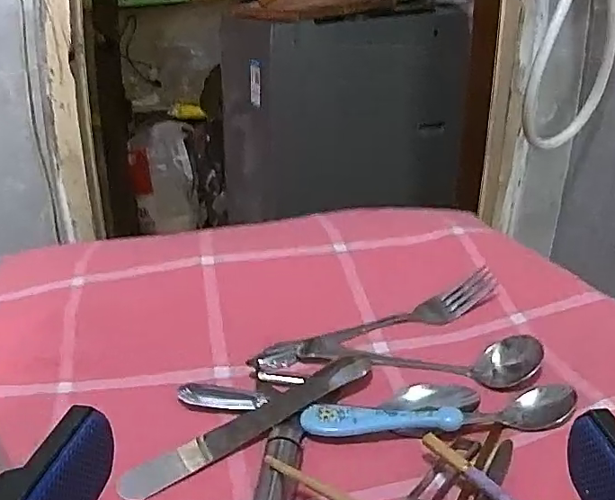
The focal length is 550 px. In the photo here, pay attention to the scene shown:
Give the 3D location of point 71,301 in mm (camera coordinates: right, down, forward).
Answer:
(-173, 37, 379)

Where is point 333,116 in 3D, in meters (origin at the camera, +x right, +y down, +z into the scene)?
(0.054, -0.291, 1.186)

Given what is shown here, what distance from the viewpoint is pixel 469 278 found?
1.314 feet

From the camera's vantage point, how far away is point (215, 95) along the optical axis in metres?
1.671

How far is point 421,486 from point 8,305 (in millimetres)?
323

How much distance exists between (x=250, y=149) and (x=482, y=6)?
2.218 feet

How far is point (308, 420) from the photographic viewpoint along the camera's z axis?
289mm

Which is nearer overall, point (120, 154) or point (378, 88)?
point (378, 88)

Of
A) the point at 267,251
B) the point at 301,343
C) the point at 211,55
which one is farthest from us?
the point at 211,55

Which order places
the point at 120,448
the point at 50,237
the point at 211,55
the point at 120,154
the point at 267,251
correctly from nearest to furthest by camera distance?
the point at 120,448, the point at 267,251, the point at 50,237, the point at 120,154, the point at 211,55

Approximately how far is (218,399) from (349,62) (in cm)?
97.4

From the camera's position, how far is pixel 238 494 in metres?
0.254

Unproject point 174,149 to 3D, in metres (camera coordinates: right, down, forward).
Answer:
(-0.407, -0.305, 1.643)

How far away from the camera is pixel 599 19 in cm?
72.0

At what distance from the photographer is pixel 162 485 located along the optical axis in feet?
0.838

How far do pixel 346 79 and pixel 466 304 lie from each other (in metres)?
0.874

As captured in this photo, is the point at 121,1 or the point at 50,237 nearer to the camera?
the point at 50,237

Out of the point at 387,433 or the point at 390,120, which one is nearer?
the point at 387,433

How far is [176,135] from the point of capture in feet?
5.444

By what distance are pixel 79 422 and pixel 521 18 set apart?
0.894 meters

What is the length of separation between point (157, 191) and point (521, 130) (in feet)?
3.738

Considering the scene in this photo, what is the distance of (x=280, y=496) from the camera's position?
9.44 inches

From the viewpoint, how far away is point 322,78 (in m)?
1.135
